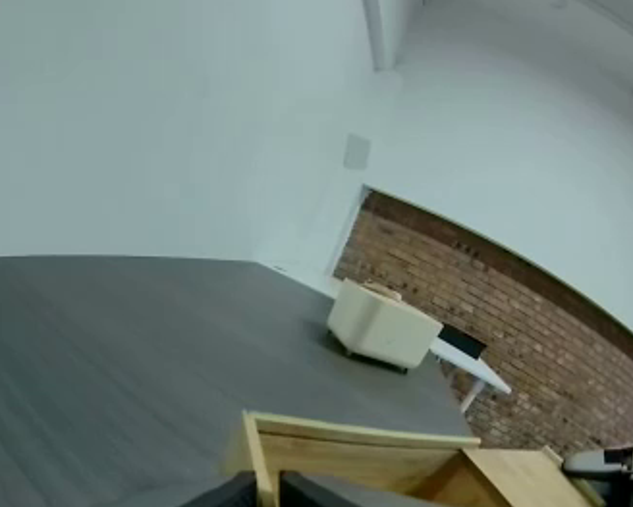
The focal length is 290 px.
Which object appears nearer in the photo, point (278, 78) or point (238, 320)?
point (238, 320)

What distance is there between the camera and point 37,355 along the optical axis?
0.173 m

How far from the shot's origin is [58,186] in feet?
1.262

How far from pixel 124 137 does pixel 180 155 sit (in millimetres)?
163

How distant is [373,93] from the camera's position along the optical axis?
1933mm

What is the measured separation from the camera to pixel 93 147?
0.429m

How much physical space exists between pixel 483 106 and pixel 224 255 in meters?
1.899

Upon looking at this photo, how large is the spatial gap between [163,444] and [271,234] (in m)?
1.163

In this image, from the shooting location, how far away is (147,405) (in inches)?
7.36

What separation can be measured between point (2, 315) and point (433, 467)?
0.429 meters

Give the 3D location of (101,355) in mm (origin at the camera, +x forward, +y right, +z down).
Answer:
(219, -205, 88)

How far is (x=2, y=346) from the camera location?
6.21 inches

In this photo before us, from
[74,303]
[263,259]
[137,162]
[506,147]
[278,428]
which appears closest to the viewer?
[278,428]

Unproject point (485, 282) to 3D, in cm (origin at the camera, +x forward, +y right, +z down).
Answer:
(188.7, 113.5, 14.5)

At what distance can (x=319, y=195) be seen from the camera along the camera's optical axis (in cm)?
172.4

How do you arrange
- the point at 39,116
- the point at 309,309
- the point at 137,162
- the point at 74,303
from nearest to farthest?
the point at 74,303, the point at 39,116, the point at 137,162, the point at 309,309

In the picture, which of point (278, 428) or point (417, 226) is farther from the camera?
point (417, 226)

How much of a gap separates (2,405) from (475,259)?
2209 millimetres

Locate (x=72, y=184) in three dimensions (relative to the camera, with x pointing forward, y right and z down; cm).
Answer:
(40.9, -40.4, -14.7)

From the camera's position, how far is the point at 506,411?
1.754m

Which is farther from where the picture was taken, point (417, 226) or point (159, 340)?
point (417, 226)

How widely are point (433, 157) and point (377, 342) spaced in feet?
5.518

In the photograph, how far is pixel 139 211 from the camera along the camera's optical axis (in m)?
0.579
